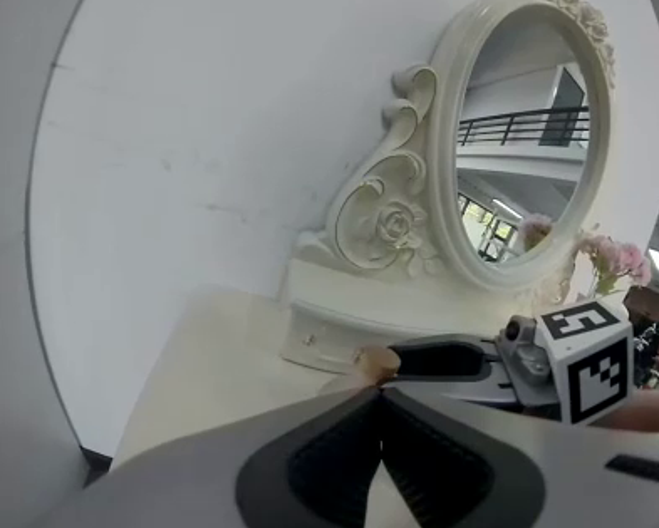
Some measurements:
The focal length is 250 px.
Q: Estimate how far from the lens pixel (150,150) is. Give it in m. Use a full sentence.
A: Looking through the camera, pixel (150,150) is about 0.32 m away.
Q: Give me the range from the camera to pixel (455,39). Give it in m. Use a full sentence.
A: Pixel (455,39) is at a depth of 0.27 m.
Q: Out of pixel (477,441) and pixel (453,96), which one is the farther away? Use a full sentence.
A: Between pixel (477,441) and pixel (453,96), the more distant from the lens is pixel (453,96).
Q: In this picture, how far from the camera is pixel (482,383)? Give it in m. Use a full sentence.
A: The range from the camera to pixel (482,383) is 0.15 m.
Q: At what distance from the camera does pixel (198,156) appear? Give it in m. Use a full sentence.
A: From the lens, pixel (198,156) is about 0.33 m away.
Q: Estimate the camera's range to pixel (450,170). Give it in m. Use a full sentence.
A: The range from the camera to pixel (450,170) is 0.34 m.
